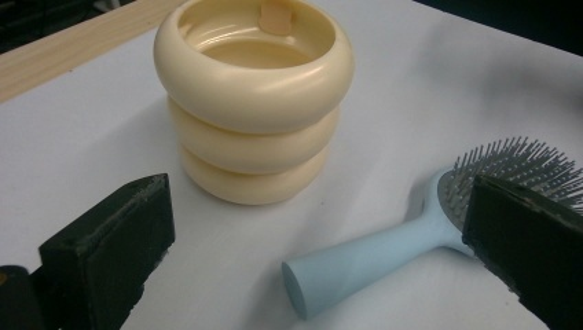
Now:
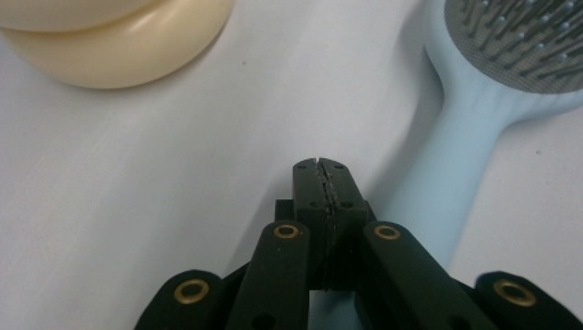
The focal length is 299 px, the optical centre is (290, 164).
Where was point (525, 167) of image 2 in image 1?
[496, 312]
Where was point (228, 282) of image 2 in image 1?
on the gripper
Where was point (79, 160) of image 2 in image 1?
[205, 246]
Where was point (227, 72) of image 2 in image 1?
[311, 207]
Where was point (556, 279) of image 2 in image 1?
out of view
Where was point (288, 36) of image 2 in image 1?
[350, 192]
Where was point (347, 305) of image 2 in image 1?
out of view
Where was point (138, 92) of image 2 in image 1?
[250, 207]
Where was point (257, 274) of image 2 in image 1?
on the gripper
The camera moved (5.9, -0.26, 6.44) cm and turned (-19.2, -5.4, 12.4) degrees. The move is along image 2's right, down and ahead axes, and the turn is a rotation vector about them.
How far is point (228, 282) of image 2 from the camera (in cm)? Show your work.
Same point in image 1: it moves with the camera, so can't triangulate
Depth by eye ≈ 6.2 cm
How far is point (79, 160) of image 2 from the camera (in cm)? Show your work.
Same point in image 1: (205, 246)
Lens distortion: small
Corrected for the turn = (205, 246) rotated by (19.2, 5.4, -12.4) degrees = (245, 156)
Parallax in x = 245 − 79 = 166 px
Pixels from centre = 245 − 290 = -45 px
Depth = (focal length × move right − pixels from centre × move ahead) ÷ parallax = (299 × 5.9 − (-45) × 6.44) ÷ 166 = (1764.1 − (-289.8)) ÷ 166 = 2053.9 ÷ 166 = 12.4 cm
